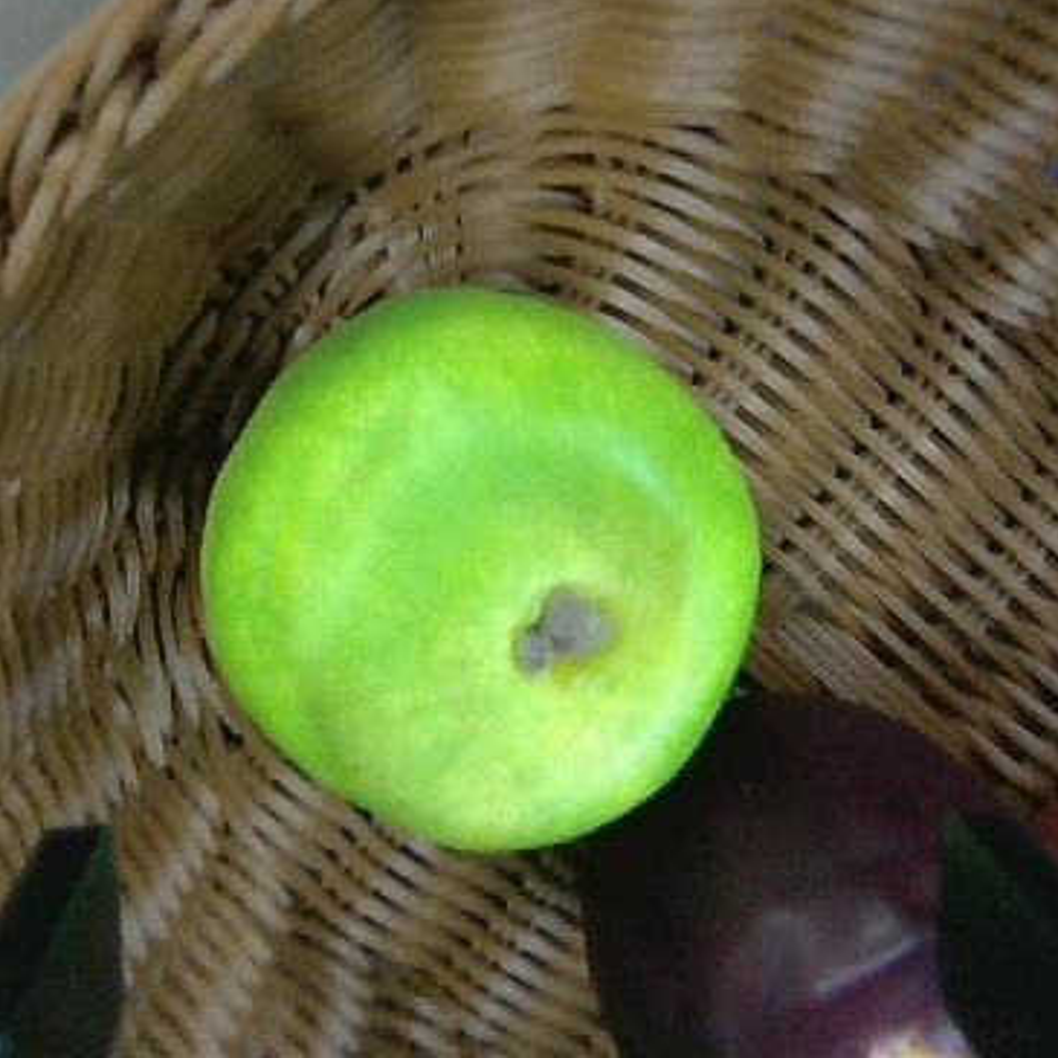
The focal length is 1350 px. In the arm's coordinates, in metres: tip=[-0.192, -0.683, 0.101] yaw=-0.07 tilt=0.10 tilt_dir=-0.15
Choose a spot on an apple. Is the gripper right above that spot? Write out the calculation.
Apple: at (482, 552)
Going straight down, the gripper lands at: (488, 758)
Gap right in the picture ≈ -0.001 m
Gap up in the picture ≈ 0.029 m
Picture right, in the arm's axes = (cos(yaw), sin(yaw)) = (cos(-0.07), sin(-0.07)) = (0.998, -0.070)
Picture up, in the arm's axes = (-sin(yaw), cos(yaw)) = (0.070, 0.998)
Move = gap right · picture right + gap up · picture up = -0.001 · (0.998, -0.070) + 0.029 · (0.070, 0.998) = (0.001, 0.029) m
Goal = tip + move = (-0.192, -0.683) + (0.001, 0.029) = (-0.191, -0.654) m
Distance to move = √(0.001² + 0.029²) = 0.029 m
Lined up (within 0.02 m)? 0.029 ≥ 0.02, so no
